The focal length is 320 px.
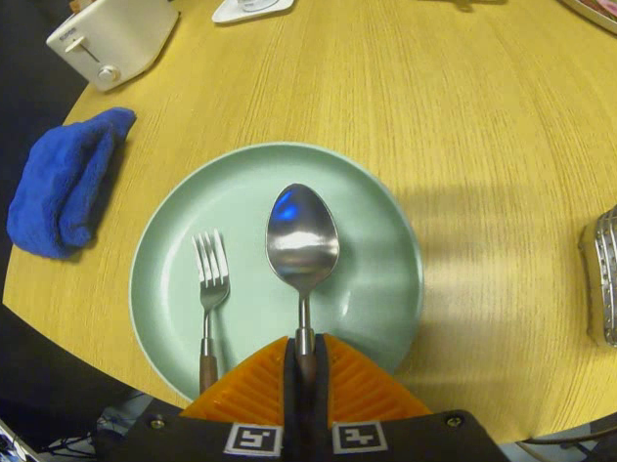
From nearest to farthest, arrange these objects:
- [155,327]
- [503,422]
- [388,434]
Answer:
[388,434] → [503,422] → [155,327]

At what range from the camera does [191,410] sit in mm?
78

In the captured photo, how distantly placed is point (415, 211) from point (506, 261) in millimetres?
71

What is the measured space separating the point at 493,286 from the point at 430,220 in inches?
2.50

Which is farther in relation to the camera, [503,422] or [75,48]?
[75,48]

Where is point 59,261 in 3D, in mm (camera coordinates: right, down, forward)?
(-278, 43, 278)

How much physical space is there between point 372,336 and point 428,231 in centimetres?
8.1

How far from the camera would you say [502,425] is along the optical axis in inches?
5.51

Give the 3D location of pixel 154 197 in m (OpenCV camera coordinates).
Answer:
(-0.136, -0.032, 0.259)

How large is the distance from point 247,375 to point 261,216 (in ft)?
0.427

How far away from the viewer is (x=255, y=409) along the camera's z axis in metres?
0.083

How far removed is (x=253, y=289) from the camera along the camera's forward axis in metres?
0.201

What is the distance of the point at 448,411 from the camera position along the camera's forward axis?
0.068m

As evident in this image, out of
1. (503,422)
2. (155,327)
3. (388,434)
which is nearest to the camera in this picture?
(388,434)

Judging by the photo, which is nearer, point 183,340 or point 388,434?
point 388,434

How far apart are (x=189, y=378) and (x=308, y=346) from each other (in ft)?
0.375

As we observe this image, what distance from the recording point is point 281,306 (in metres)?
0.194

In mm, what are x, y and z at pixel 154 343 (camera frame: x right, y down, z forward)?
(-106, 90, 191)

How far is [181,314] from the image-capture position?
207 millimetres

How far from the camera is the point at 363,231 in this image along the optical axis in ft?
0.617

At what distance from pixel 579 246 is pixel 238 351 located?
9.48 inches

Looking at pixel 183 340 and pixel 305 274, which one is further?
pixel 183 340

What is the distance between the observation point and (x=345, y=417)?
7.9 centimetres
